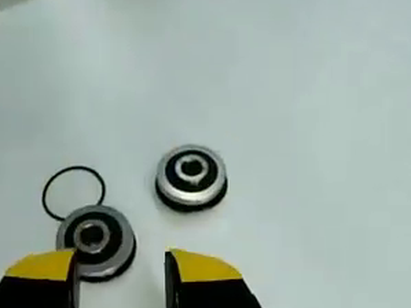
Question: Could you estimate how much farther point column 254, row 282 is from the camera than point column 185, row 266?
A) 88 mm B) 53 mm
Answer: B)

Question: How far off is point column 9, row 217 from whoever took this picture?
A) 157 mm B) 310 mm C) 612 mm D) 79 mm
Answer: A)

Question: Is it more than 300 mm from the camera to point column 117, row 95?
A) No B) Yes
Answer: A)

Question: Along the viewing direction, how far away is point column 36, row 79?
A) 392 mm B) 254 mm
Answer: B)

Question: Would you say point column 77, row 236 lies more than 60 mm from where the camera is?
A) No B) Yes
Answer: B)

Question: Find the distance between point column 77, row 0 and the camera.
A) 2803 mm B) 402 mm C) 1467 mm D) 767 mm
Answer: B)

